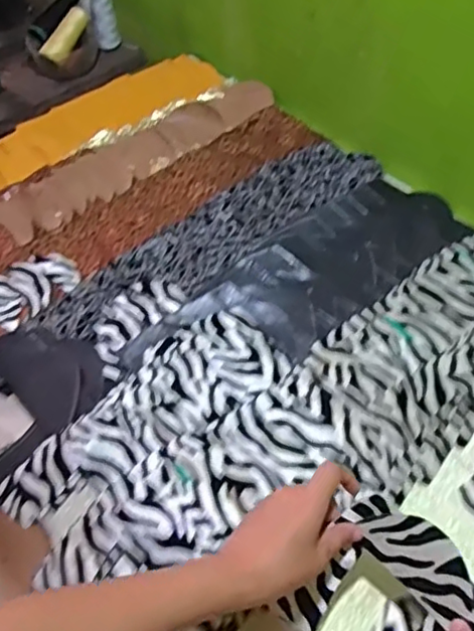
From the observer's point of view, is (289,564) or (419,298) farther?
(419,298)

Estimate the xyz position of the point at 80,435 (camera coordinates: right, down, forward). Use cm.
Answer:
(-15.5, 11.7, 62.6)

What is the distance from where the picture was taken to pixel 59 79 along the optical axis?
1.068 m

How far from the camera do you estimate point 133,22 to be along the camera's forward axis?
1167 mm

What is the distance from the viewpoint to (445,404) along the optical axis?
0.652 m

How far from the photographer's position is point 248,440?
0.628 meters

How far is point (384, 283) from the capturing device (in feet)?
2.428

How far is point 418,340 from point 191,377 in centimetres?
24.5

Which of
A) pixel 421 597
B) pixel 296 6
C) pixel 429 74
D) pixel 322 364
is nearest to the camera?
pixel 421 597

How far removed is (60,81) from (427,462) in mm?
860

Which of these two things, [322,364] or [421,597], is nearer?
[421,597]

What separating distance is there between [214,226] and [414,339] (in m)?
0.281

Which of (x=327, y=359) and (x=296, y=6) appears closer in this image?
(x=327, y=359)

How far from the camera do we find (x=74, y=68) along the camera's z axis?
107.4cm

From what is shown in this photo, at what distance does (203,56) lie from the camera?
1036 mm

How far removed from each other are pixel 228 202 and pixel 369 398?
1.062ft

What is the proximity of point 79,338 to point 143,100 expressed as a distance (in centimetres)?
47.5

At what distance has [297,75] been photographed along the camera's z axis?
0.922m

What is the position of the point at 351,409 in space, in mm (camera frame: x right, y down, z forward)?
(112, 91, 644)

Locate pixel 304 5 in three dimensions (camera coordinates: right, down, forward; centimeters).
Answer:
(9.1, -41.8, 82.6)

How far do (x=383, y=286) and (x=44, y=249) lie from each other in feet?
1.407

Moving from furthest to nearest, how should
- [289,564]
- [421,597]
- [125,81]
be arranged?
[125,81]
[421,597]
[289,564]

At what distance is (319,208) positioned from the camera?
31.96 inches
